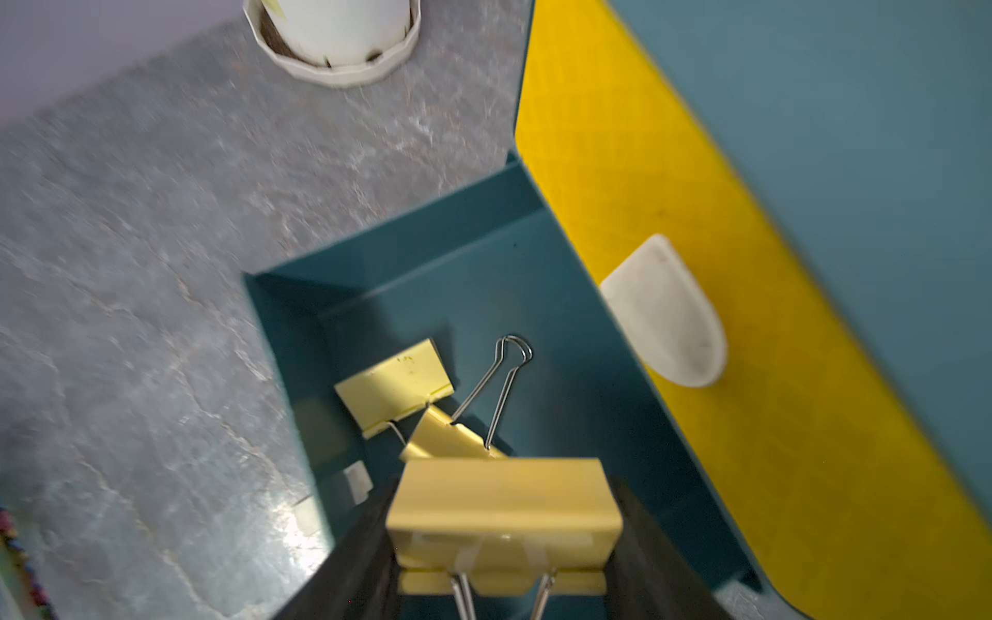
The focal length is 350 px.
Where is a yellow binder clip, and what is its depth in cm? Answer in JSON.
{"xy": [504, 510], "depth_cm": 7.2}
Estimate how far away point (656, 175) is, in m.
0.087
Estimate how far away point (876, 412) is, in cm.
6.3
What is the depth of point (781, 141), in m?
0.071
